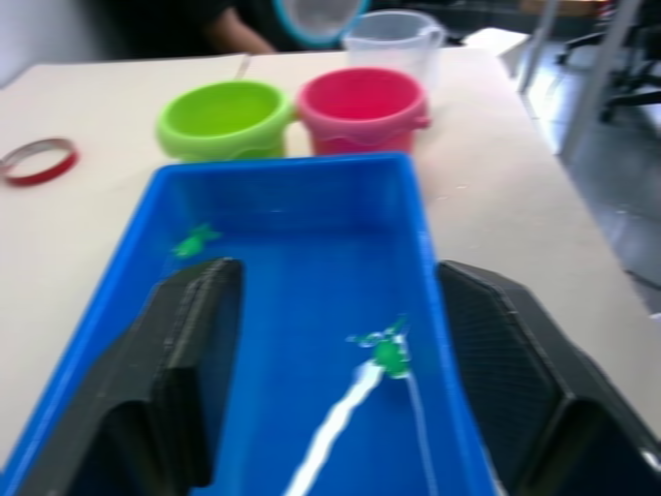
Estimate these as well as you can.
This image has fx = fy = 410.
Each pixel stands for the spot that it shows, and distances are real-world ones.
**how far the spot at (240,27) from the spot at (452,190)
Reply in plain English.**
Straight-line distance, the spot at (240,27) to the spot at (452,190): 735 millimeters.

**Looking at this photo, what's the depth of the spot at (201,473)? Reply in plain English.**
From where the picture was taken, the spot at (201,473) is about 65 millimeters away.

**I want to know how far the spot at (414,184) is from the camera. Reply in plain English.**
The spot at (414,184) lies at roughly 289 millimeters from the camera.

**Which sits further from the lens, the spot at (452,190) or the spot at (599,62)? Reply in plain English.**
Ranking the spot at (599,62) and the spot at (452,190) by depth, the farther comes out as the spot at (599,62).

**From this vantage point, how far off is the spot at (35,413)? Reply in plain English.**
The photo places the spot at (35,413) at a depth of 189 millimeters.

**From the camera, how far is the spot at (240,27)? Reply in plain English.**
The camera's distance to the spot at (240,27) comes out to 895 millimeters.

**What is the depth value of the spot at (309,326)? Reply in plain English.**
In camera coordinates, the spot at (309,326) has a depth of 278 millimeters.

